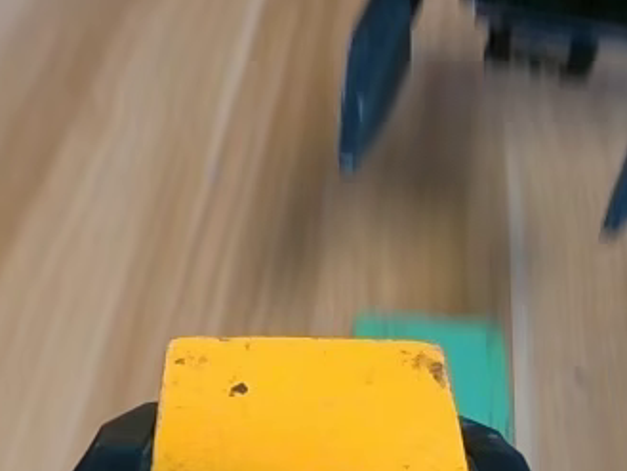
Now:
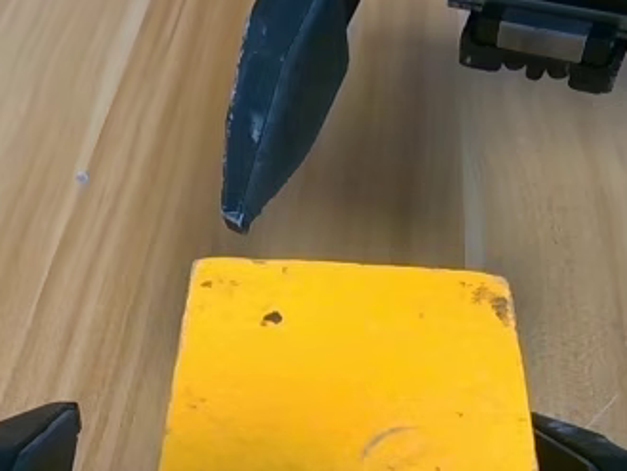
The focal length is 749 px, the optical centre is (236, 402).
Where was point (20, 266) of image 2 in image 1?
[170, 235]
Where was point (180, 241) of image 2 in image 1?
[290, 221]
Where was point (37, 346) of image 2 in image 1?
[189, 292]
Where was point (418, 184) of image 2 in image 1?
[473, 180]
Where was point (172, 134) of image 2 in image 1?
[280, 140]
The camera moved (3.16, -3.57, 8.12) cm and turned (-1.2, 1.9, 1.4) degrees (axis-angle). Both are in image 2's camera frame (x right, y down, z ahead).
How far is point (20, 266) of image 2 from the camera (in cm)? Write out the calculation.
Same point in image 1: (170, 235)
Lens distortion: small
Corrected for the turn = (170, 235) rotated by (1.2, -1.9, -1.4) degrees = (140, 220)
Shift in x = 140 - 20 = 120 px
Pixels from centre = 140 - 236 = -96 px
Depth = (focal length × move right - pixels from centre × move ahead) / shift = (749 × 3.16 - (-96) × 8.12) / 120 = (2366.84 - (-779.52)) / 120 = 3146.36 / 120 = 26.2 cm
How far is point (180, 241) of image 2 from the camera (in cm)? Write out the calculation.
Same point in image 1: (290, 221)
Lens distortion: small
Corrected for the turn = (290, 221) rotated by (1.2, -1.9, -1.4) degrees = (261, 204)
Shift in x = 261 - 180 = 81 px
Pixels from centre = 261 - 236 = 25 px
Depth = (focal length × move right - pixels from centre × move ahead) / shift = (749 × 3.16 - 25 × 8.12) / 81 = (2366.84 - 203) / 81 = 2163.84 / 81 = 26.7 cm
